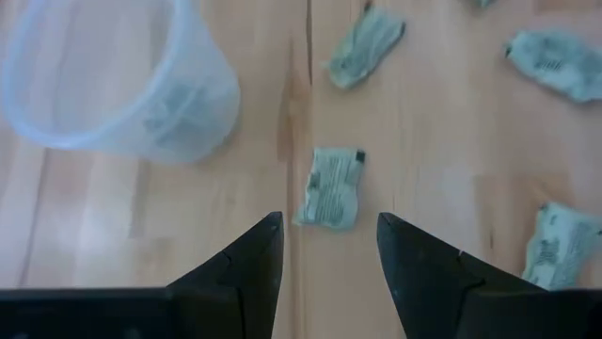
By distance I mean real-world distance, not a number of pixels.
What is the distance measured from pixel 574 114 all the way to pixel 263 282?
176 mm

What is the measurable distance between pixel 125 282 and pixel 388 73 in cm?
21.6

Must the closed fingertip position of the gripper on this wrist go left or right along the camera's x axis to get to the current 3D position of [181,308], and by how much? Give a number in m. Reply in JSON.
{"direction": "left", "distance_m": 0.025}

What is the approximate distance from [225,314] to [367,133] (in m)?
0.15

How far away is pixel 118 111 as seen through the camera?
0.777ft

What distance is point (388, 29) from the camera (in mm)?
187

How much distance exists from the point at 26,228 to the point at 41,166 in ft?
0.16

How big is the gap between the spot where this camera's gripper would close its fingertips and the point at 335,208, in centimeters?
5.4

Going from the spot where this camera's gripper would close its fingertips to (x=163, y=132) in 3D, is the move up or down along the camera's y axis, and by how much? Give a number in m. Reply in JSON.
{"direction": "up", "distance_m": 0.038}

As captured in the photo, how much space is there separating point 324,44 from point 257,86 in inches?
2.06

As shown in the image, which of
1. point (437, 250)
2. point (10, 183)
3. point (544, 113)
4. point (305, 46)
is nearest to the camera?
point (437, 250)

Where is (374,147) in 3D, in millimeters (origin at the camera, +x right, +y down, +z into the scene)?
(41, -14, 177)

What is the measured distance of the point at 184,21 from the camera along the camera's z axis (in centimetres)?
12.6

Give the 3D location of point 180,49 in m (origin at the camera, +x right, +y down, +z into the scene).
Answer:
(-0.051, -0.050, 0.124)

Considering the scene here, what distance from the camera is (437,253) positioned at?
0.07 m

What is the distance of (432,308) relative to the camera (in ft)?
0.23

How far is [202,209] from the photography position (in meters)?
0.20

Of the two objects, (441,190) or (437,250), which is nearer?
(437,250)

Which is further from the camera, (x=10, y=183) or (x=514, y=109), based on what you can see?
(x=10, y=183)

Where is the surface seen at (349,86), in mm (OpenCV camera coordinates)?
(28, -52, 186)

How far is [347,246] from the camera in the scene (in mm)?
168

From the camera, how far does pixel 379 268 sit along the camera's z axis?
0.529ft

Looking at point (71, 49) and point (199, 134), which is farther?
point (71, 49)

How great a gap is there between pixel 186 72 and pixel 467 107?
147mm

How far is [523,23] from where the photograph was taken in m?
0.17

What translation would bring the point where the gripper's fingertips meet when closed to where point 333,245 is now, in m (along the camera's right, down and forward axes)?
(0.007, 0.022, 0.061)

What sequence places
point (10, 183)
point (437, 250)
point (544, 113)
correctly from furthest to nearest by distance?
point (10, 183), point (544, 113), point (437, 250)
